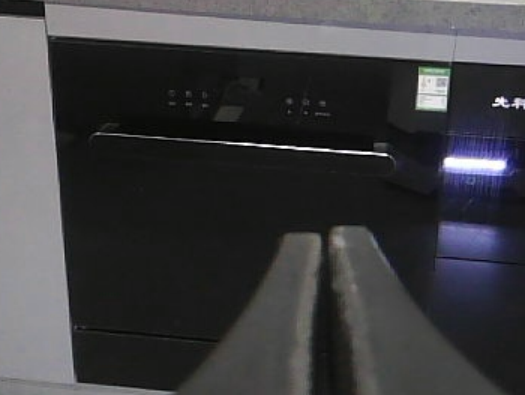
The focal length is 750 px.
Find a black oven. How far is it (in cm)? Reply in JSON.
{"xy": [198, 153], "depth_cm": 110.6}
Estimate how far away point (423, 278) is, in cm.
115.5
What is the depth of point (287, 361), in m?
0.08
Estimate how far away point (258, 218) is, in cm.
114.4
